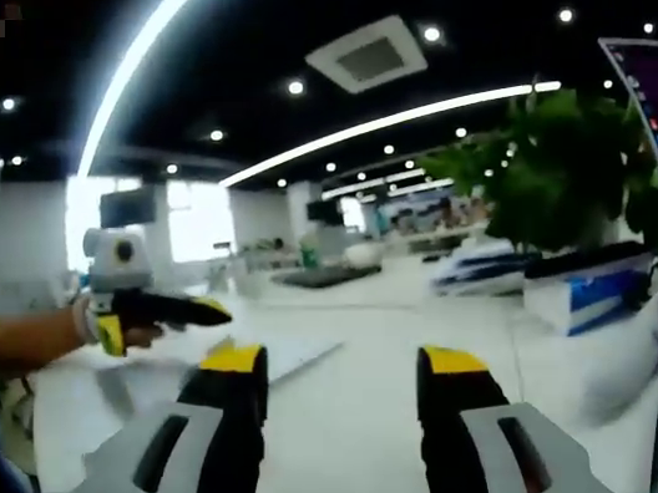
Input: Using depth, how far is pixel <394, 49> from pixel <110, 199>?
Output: It's about 9.8 feet.
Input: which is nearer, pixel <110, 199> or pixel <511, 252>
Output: Pixel <511, 252> is nearer.
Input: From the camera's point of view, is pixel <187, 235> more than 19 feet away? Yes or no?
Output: no
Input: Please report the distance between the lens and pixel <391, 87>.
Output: It's 9.9 feet away.
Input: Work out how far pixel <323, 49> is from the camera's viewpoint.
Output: 6.4 feet, roughly.
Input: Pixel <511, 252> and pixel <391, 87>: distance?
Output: Roughly 11.1 feet.
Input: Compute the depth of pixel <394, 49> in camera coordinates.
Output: The depth is 6.4 feet.
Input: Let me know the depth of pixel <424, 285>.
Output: Roughly 1.7 feet from the viewpoint.
